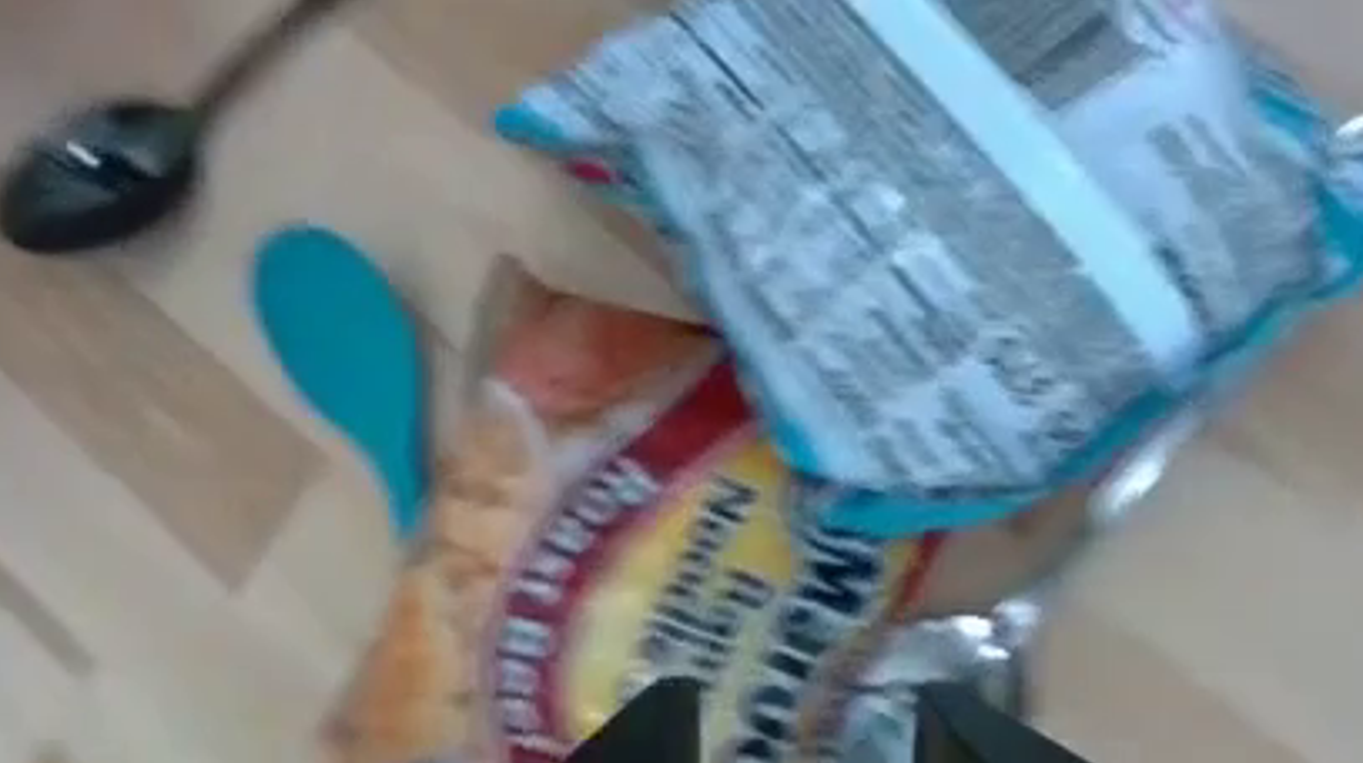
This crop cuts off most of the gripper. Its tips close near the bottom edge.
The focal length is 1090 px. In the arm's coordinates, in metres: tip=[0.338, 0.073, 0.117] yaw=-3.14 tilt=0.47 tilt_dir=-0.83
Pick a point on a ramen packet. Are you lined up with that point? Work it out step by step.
Ramen packet: at (624, 560)
Where the gripper would land: (952, 629)
Gap right in the picture: about -0.056 m
Gap up in the picture: about 0.014 m
Picture right, in the arm's axes = (cos(yaw), sin(yaw)) = (cos(-3.14), sin(-3.14)) = (-1.000, -0.002)
Picture up, in the arm's axes = (-sin(yaw), cos(yaw)) = (0.002, -1.000)
Move = gap right * picture right + gap up * picture up = -0.056 * (-1.000, -0.002) + 0.014 * (0.002, -1.000) = (0.056, -0.014) m
Target = tip + move = (0.338, 0.073) + (0.056, -0.014) = (0.394, 0.059) m
Distance to move = sqrt(0.056^2 + (-0.014)^2) = 0.058 m
Lined up (within 0.02 m)? 0.058 >= 0.02, so no
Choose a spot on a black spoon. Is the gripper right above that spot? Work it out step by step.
Black spoon: at (102, 175)
Where the gripper would land: (952, 629)
Gap right in the picture: about -0.206 m
Gap up in the picture: about 0.106 m
Picture right, in the arm's axes = (cos(yaw), sin(yaw)) = (cos(-3.14), sin(-3.14)) = (-1.000, -0.002)
Picture up, in the arm's axes = (-sin(yaw), cos(yaw)) = (0.002, -1.000)
Move = gap right * picture right + gap up * picture up = -0.206 * (-1.000, -0.002) + 0.106 * (0.002, -1.000) = (0.206, -0.106) m
Target = tip + move = (0.338, 0.073) + (0.206, -0.106) = (0.544, -0.033) m
Distance to move = sqrt(0.206^2 + (-0.106)^2) = 0.232 m
Lined up (within 0.02 m)? 0.232 >= 0.02, so no
